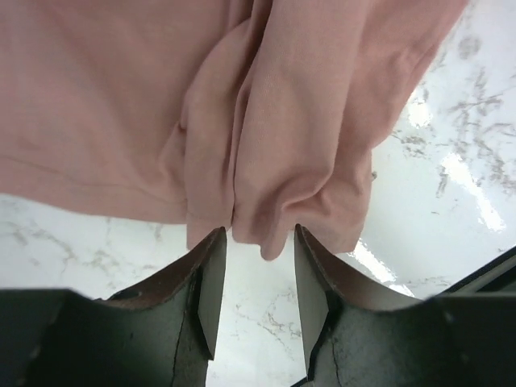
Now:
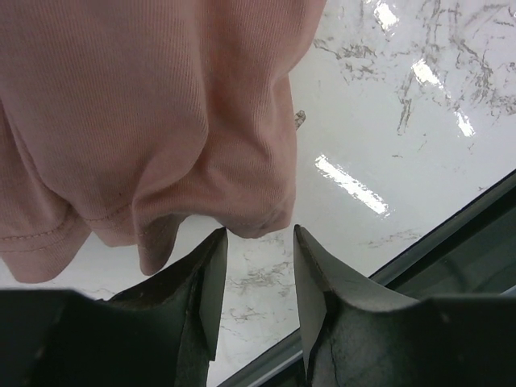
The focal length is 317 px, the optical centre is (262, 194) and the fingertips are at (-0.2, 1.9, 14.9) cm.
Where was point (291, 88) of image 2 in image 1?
[372, 157]
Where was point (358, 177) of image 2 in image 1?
[405, 225]
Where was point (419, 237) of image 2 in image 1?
[449, 285]
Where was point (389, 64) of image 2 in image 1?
[434, 150]
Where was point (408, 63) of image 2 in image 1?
[446, 151]
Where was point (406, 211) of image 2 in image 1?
[439, 259]
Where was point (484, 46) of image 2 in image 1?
[497, 146]
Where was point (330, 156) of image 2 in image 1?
[389, 205]
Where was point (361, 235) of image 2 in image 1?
[402, 274]
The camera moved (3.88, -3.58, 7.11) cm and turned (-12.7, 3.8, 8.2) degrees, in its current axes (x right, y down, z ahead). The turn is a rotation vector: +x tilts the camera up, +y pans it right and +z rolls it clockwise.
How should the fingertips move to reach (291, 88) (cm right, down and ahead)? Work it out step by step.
Same point in image 1: (372, 157)
Lens distortion: small
Corrected for the turn = (372, 157) rotated by (12.7, -3.8, -8.2) degrees = (343, 70)
Disparity in x = 343 − 291 = 52 px
Pixels from centre = 343 − 262 = 81 px
Depth = (focal length × move right − pixels from centre × move ahead) / disparity = (317 × 3.88 − 81 × 7.11) / 52 = (1229.96 − 575.91) / 52 = 654.05 / 52 = 12.6 cm
Right of the camera = (x − centre x) × depth / focal length = (291 − 262) × 12.6 / 317 = 1.2 cm
Down from the camera = (y − centre y) × depth / focal length = (88 − 194) × 12.6 / 317 = -4.2 cm
Offset = (right, down, depth) − fingertips = (1.2, -4.2, 12.6) − (-0.2, 1.9, 14.9) = (1.4, -6.1, -2.3) cm
Between the fingers? no
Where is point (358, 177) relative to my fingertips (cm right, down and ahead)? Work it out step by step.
Same point in image 1: (405, 225)
Lens distortion: small
Corrected for the turn = (405, 225) rotated by (12.7, -3.8, -8.2) degrees = (380, 136)
Disparity in y = 136 − 177 = -41 px
Pixels from centre = 136 − 194 = -58 px
Depth = (focal length × move down − pixels from centre × move ahead) / disparity = (317 × (-3.58) − (-58) × 7.11) / (-41) = (-1134.86 − (-412.38)) / (-41) = -722.48 / (-41) = 17.6 cm
Right of the camera = (x − centre x) × depth / focal length = (358 − 262) × 17.6 / 317 = 5.3 cm
Down from the camera = (y − centre y) × depth / focal length = (177 − 194) × 17.6 / 317 = -0.9 cm
Offset = (right, down, depth) − fingertips = (5.3, -0.9, 17.6) − (-0.2, 1.9, 14.9) = (5.5, -2.8, 2.7) cm
Between the fingers? no
